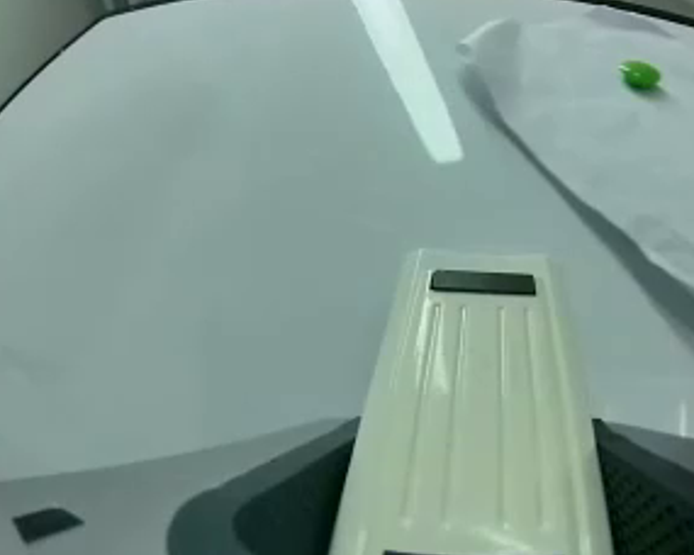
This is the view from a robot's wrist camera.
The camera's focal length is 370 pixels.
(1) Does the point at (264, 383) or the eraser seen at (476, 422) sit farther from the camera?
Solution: the point at (264, 383)
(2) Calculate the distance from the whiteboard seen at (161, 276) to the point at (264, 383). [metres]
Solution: approximately 0.081 m
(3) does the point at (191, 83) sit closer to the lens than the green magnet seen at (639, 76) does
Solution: no
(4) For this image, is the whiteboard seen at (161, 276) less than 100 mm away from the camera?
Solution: no
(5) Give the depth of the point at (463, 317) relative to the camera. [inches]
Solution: approximately 3.8 in
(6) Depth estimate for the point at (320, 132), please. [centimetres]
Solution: approximately 20.7 cm
